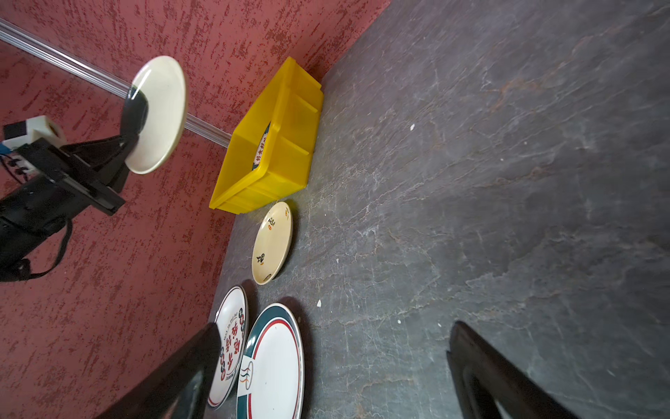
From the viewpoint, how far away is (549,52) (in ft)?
0.63

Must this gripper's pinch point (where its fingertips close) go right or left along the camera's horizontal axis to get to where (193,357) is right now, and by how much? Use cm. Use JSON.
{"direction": "left", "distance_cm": 4.6}

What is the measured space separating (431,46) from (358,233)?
243mm

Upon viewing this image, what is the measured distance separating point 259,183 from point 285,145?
85 mm

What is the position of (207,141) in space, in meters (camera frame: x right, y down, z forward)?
(-0.436, -0.207, 0.832)

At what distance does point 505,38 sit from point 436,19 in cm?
12.2

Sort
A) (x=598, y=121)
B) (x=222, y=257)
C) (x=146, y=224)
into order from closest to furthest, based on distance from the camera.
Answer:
(x=598, y=121) < (x=146, y=224) < (x=222, y=257)

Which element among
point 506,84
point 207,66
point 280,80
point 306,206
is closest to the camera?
point 506,84

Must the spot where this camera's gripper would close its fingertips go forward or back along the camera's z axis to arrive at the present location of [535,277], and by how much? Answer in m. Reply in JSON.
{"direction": "forward", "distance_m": 0.060}

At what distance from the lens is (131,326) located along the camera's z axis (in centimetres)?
59.6

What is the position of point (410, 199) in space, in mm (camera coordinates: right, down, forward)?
(85, -5, 252)

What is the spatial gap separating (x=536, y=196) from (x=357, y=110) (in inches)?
11.15

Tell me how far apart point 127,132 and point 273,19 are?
0.35 metres

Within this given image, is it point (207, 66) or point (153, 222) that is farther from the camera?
point (153, 222)

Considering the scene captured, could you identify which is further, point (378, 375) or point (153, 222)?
point (153, 222)

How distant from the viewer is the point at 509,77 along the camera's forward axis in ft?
0.69

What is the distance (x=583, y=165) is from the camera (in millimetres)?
153

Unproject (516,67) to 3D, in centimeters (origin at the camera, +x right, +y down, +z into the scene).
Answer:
(16.4, -11.2, 20.7)

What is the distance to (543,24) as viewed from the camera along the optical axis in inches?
7.90

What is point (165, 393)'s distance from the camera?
6.9 cm

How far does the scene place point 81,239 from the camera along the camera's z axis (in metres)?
0.57

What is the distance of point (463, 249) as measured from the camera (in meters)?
0.19

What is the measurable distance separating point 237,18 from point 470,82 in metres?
0.50

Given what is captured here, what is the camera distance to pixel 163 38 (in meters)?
0.56

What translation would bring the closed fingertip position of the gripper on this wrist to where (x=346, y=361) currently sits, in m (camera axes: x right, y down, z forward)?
(0.018, 0.107, 0.156)

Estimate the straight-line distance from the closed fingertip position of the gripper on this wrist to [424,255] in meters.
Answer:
0.15
